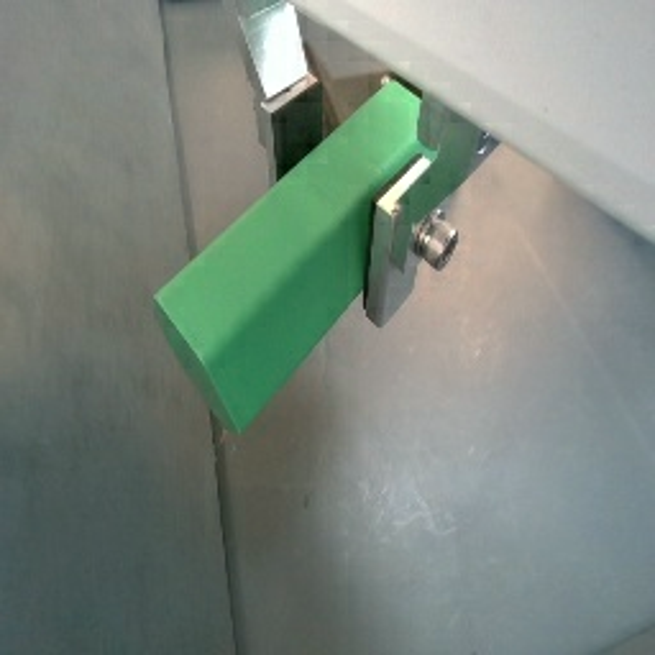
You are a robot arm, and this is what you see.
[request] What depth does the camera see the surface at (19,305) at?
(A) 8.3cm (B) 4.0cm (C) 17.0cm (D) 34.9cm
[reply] (C) 17.0cm
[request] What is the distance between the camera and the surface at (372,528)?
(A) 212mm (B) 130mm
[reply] (A) 212mm
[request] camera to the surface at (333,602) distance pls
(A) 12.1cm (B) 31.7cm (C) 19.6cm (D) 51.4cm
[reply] (C) 19.6cm
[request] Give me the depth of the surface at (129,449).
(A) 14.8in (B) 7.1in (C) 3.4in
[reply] (B) 7.1in
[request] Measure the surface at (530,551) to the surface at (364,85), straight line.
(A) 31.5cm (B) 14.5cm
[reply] (A) 31.5cm
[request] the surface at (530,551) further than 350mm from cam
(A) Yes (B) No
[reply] (B) No
